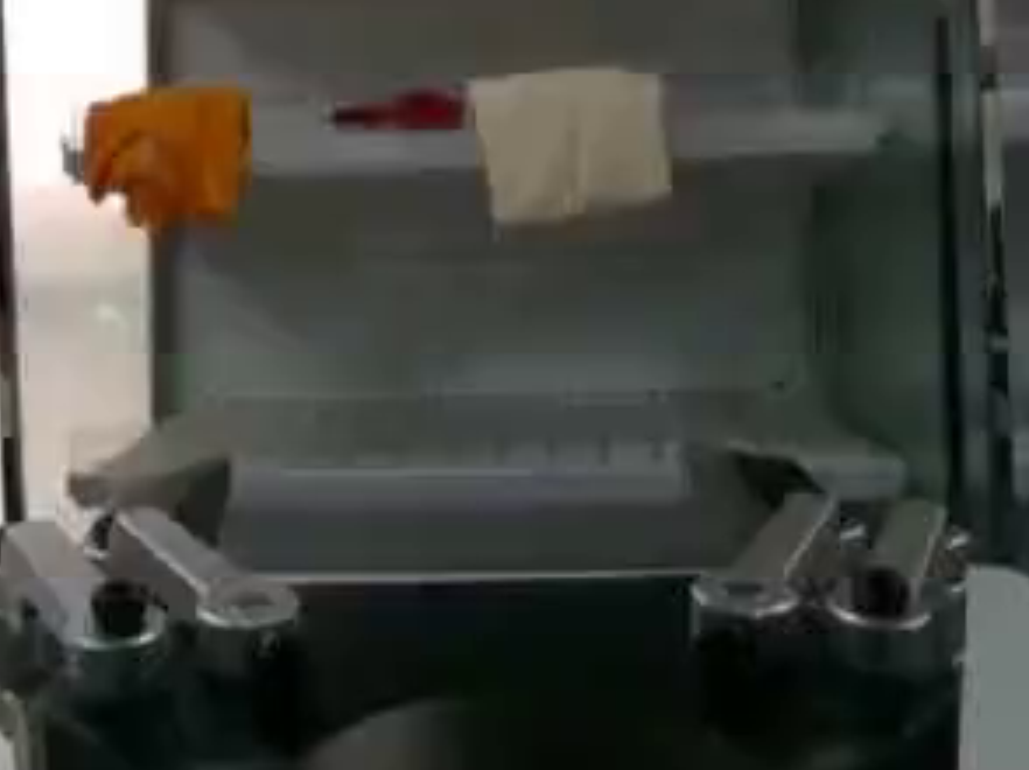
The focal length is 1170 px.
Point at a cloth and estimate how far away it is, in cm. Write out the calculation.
Position in the image: (572, 127)
Endpoints: (483, 154), (664, 132)
Span in pixels = sqrt((664 - 483)^2 + (154 - 132)^2) = 182 px
Physical span ≈ 19.0 cm
Distance from the camera = focal length * physical span / span in pixels = 1170 * 19.0 / 182 = 122.1 cm
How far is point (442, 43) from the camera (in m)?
1.634
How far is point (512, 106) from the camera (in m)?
1.232
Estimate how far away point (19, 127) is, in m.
1.226
